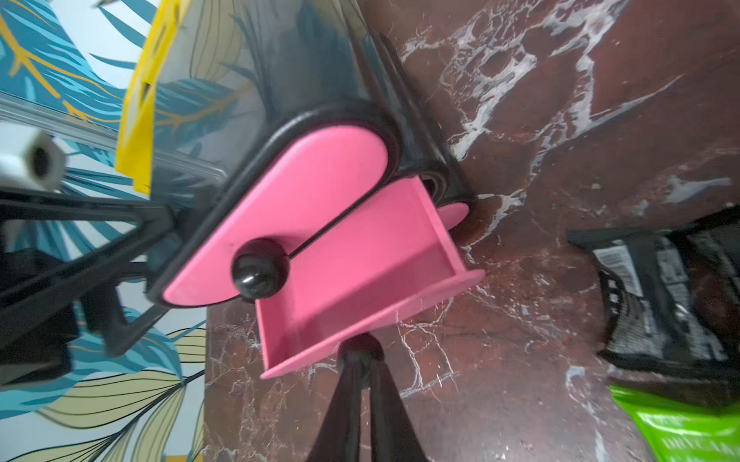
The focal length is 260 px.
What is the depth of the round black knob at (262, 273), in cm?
13.2
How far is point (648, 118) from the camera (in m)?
0.167
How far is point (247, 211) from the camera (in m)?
0.117
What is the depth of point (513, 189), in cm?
21.0
